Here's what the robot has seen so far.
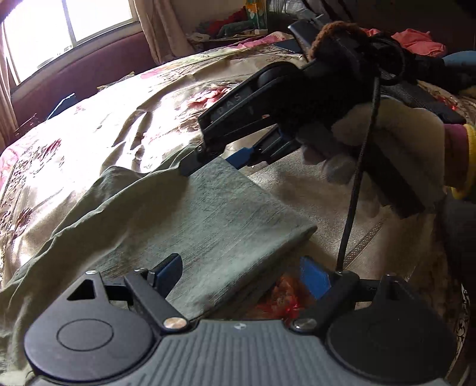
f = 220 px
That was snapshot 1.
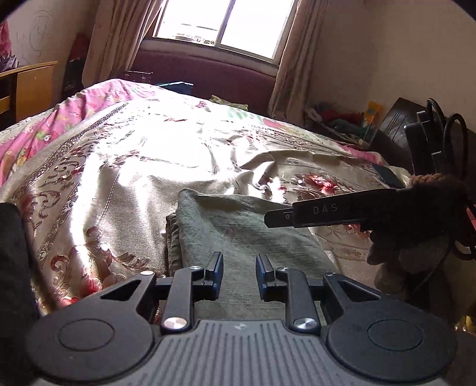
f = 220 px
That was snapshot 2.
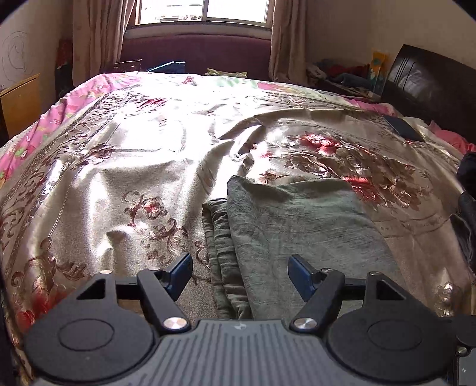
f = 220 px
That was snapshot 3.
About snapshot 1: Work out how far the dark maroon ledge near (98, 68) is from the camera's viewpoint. around 133.3 cm
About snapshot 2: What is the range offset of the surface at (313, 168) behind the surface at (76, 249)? around 44.4 cm
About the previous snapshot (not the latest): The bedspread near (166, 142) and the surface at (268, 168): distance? around 25.3 cm
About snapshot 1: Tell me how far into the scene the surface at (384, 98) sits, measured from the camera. around 11.6 cm
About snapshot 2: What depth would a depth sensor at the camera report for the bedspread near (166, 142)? around 47.2 cm
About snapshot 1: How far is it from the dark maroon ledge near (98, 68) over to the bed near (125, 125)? around 166.0 cm
